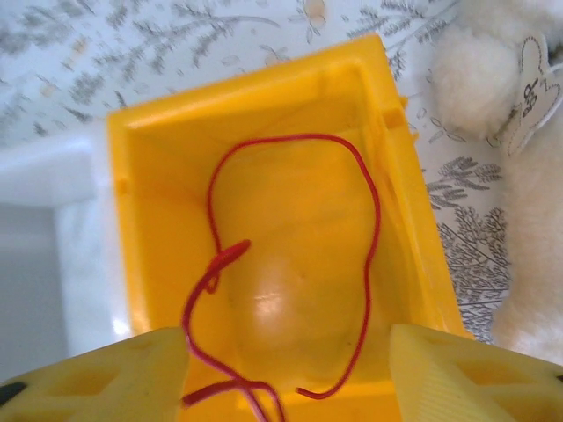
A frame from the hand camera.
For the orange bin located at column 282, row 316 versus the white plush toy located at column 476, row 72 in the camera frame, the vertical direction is down.
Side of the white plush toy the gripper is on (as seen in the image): left
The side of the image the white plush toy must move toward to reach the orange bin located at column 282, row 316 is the left.
